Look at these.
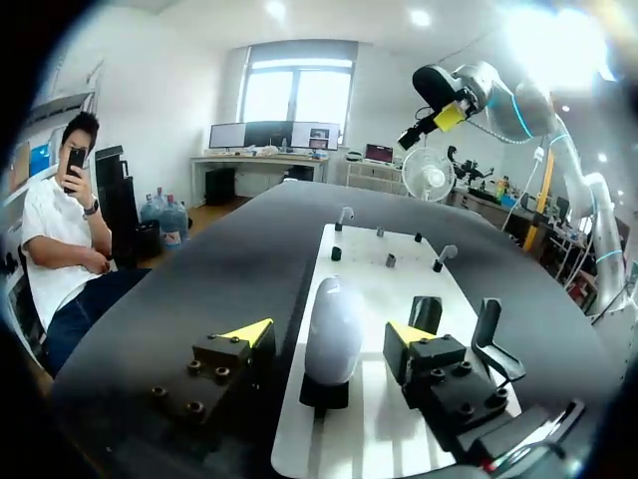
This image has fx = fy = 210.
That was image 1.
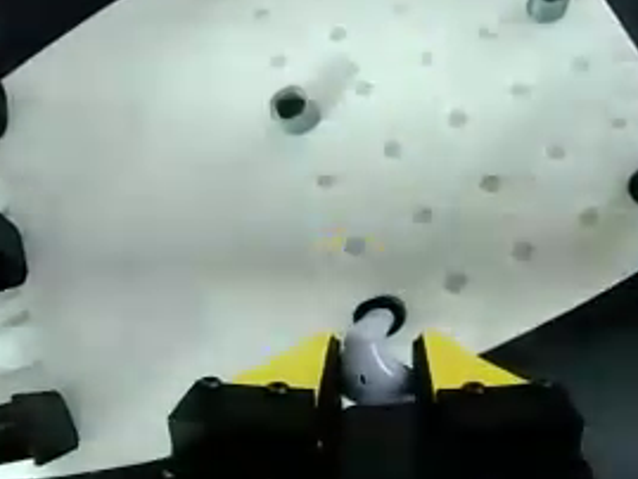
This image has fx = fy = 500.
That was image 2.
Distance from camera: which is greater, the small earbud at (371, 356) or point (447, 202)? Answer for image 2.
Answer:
Point (447, 202) is further away.
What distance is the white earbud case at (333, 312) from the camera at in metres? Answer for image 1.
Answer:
Approximately 0.08 m.
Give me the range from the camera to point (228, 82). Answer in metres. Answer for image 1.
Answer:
Close to 2.19 m.
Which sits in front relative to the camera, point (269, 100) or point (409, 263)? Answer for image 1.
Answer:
Going with point (409, 263).
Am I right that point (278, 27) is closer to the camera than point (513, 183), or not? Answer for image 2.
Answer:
No
